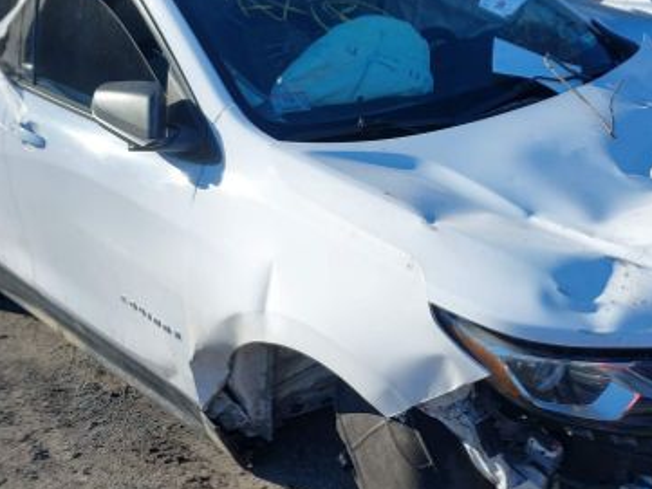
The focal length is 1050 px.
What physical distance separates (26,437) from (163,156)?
1456mm

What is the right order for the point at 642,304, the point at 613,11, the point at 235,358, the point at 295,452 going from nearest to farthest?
the point at 642,304 → the point at 235,358 → the point at 295,452 → the point at 613,11

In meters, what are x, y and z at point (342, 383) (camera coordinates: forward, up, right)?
(2.97, -0.39, 0.05)

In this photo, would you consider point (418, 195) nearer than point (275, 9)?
Yes

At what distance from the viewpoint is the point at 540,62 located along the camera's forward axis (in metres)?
3.67

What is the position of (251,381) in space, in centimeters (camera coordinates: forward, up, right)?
(324, -42, -23)

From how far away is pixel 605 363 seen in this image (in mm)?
2394

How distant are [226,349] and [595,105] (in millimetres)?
1457

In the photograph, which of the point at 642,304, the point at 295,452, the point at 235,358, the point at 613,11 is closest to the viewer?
the point at 642,304

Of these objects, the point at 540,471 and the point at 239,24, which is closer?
the point at 540,471

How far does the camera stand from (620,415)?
2406mm

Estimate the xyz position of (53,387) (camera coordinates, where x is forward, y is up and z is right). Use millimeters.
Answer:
(4478, -597, -1135)

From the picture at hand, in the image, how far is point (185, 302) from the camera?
10.6 feet

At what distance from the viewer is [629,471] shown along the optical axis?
2.47m

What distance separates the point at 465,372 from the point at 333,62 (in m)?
1.33

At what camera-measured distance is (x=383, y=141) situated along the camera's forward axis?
3.14m

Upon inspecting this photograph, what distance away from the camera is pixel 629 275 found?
8.23 ft

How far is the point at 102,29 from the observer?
12.0ft

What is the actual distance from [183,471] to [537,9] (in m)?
2.19

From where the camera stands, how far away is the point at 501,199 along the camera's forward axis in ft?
9.36

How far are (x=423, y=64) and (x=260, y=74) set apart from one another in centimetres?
57

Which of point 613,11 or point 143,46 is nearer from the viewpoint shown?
point 143,46

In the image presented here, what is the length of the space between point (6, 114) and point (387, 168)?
1770 millimetres
